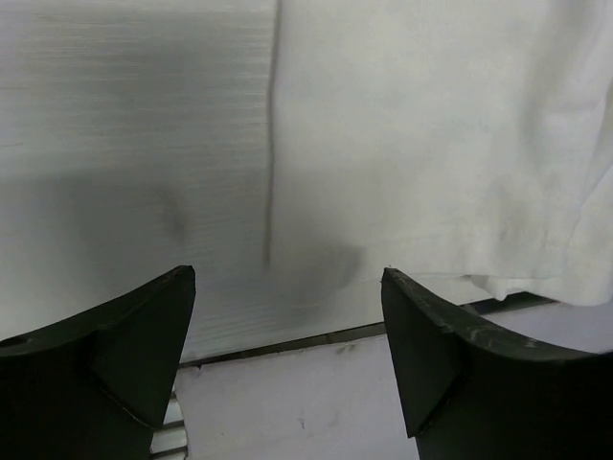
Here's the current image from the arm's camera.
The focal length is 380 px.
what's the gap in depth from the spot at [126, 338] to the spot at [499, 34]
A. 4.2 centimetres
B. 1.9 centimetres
A. 4.2 centimetres

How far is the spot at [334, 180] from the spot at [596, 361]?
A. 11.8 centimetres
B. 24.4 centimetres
A. 11.8 centimetres

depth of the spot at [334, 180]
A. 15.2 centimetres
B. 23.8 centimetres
A. 15.2 centimetres

